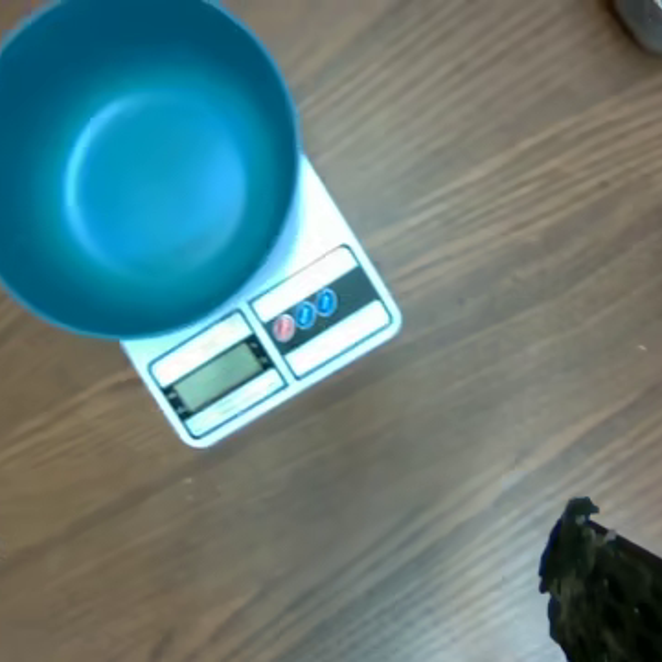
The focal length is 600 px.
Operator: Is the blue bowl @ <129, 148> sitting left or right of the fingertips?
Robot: Left.
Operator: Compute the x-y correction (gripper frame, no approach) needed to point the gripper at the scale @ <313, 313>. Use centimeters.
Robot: 2.7 cm to the right; 7.4 cm down.
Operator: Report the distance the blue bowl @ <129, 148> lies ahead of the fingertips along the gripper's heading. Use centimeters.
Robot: 28.1 cm.
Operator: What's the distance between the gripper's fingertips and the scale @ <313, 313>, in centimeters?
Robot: 26.5 cm.
